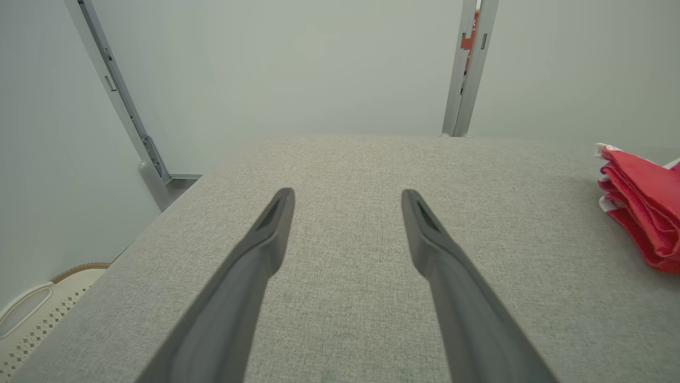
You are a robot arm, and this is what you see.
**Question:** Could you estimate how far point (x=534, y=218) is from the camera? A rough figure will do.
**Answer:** 26 cm.

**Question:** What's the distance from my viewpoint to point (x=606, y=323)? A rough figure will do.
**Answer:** 17 cm.

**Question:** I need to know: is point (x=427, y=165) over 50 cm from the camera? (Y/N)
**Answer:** N.

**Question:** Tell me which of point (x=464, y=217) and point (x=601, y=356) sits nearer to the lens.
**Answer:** Point (x=601, y=356).

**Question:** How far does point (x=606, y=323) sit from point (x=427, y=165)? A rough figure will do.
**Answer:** 23 cm.

